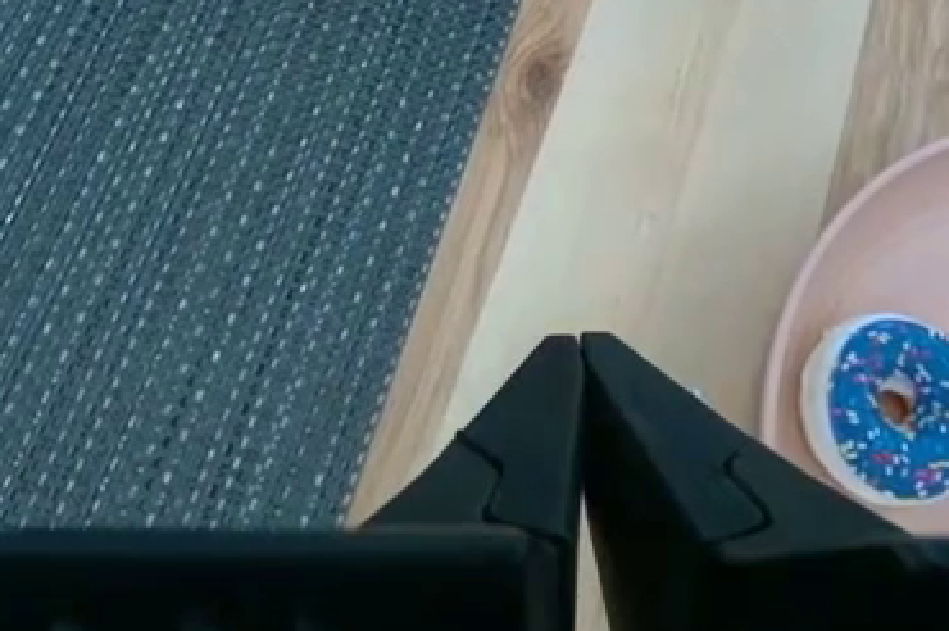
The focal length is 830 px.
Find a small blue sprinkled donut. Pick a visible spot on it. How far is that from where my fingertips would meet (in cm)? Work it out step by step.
Where the fingertips would meet: pixel (586, 377), depth ≈ 11.0 cm
Small blue sprinkled donut: pixel (893, 403), depth ≈ 22.0 cm
Forward = object depth − fingertip depth = 22.0 − 11.0 = 11.0 cm
Right of the fingertips ≈ 9.2 cm
Down from the fingertips ≈ 2.7 cm
Total distance = √(forward² + right² + down²) = √(11.0² + 9.2² + 2.7²) = 14.6 cm
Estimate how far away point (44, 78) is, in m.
0.23
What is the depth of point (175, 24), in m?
0.24
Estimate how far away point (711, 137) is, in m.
0.25
